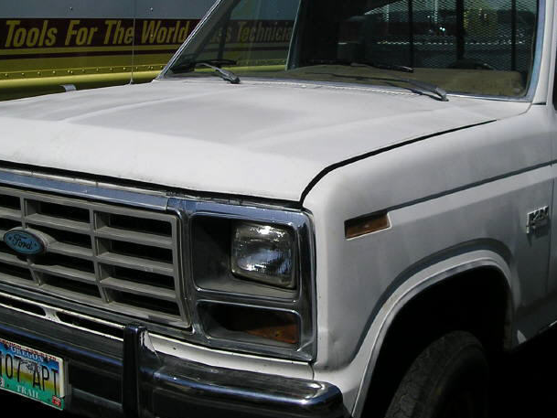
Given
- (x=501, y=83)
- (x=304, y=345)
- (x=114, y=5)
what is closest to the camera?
(x=304, y=345)

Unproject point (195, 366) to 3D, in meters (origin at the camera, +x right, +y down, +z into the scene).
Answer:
(-0.23, 0.45, 2.54)

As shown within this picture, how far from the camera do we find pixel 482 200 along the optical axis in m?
2.99

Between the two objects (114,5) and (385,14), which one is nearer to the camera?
(385,14)

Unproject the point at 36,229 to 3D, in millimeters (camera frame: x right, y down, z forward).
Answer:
(-772, 63, 2877)

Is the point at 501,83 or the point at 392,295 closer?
the point at 392,295

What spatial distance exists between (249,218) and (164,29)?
415 cm

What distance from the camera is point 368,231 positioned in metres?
2.51

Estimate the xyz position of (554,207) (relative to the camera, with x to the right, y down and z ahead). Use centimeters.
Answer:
(108, -1, 341)

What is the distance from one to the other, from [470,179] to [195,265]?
3.35ft

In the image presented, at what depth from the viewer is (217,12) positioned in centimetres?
445

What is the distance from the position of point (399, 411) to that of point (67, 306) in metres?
1.10

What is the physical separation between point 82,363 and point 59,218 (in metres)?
0.46

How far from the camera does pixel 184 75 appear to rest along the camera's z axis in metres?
4.28

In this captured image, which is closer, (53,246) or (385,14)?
(53,246)

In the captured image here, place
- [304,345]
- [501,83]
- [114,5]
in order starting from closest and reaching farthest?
[304,345]
[501,83]
[114,5]

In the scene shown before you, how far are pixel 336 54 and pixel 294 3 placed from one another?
0.44 m

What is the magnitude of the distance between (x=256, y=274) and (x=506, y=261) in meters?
1.11

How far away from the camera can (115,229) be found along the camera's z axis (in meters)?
2.69

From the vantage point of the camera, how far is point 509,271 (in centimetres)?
316

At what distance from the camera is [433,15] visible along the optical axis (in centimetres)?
383

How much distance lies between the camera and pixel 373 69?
12.6ft

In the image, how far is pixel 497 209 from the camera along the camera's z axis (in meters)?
3.05
